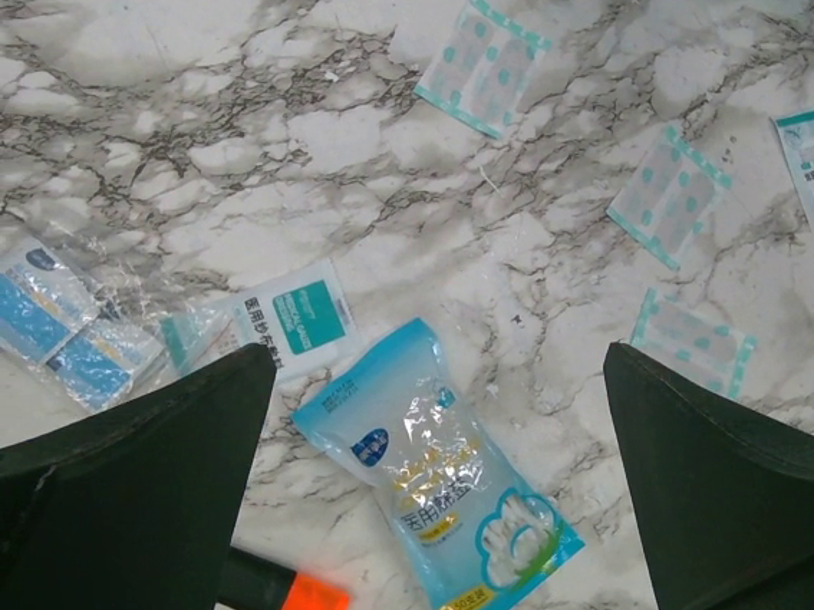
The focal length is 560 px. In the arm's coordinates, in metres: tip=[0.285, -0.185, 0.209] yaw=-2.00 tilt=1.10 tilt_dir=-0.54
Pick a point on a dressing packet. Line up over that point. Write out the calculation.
Dressing packet: pixel (483, 537)
Going straight down, the gripper lands at: (381, 383)
Offset right in the image ≈ 0.059 m
Offset up in the image ≈ -0.084 m
Image right, in the arm's axes = (cos(yaw), sin(yaw)) = (cos(-2.00), sin(-2.00)) = (-0.416, -0.909)
Image up, in the arm's axes = (-sin(yaw), cos(yaw)) = (0.909, -0.416)
Move = offset right × image right + offset up × image up = 0.059 × (-0.416, -0.909) + (-0.084) × (0.909, -0.416) = (-0.101, -0.019) m
New position = tip + move = (0.285, -0.185) + (-0.101, -0.019) = (0.184, -0.204) m
Length of the move = √((-0.101)² + (-0.019)²) = 0.103 m
Lined up before moving (within 0.02 m)? 0.103 ≥ 0.02, so no
